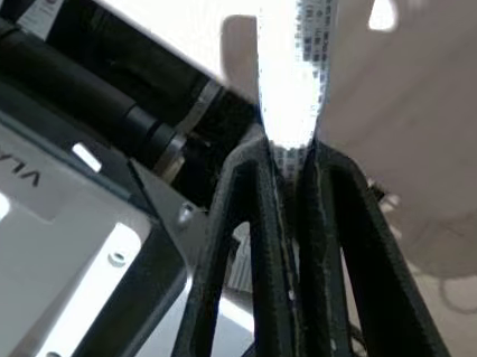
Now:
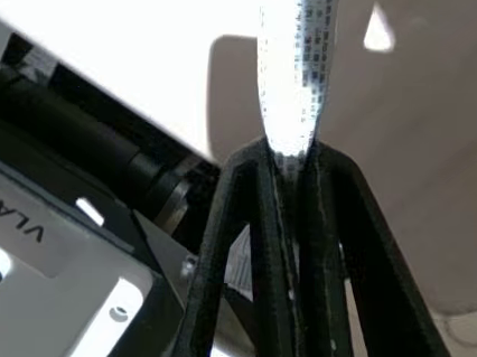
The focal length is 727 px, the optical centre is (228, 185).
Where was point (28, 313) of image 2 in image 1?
[25, 256]
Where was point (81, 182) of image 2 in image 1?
[77, 131]
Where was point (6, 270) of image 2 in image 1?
[3, 213]
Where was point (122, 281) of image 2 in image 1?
[120, 226]
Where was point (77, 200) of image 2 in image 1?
[74, 146]
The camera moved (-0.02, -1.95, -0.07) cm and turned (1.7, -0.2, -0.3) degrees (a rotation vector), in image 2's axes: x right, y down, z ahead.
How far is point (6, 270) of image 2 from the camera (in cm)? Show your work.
In image 1: (3, 213)
Lens distortion: small
Corrected for the turn = (3, 213) rotated by (-1.7, 0.2, 0.3) degrees = (5, 233)
Disparity in y = 233 − 270 = -37 px
Pixels from centre = 233 − 185 = 48 px
Depth = (focal length × move down − pixels from centre × move ahead) / disparity = (727 × (-1.95) − 48 × (-0.07)) / (-37) = (-1417.65 − (-3.36)) / (-37) = -1414.29 / (-37) = 38.2 cm
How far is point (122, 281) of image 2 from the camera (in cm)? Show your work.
In image 1: (120, 226)
Lens distortion: small
Corrected for the turn = (120, 226) rotated by (-1.7, 0.2, 0.3) degrees = (122, 247)
Disparity in y = 247 − 281 = -34 px
Pixels from centre = 247 − 185 = 62 px
Depth = (focal length × move down − pixels from centre × move ahead) / disparity = (727 × (-1.95) − 62 × (-0.07)) / (-34) = (-1417.65 − (-4.34)) / (-34) = -1413.31 / (-34) = 41.6 cm
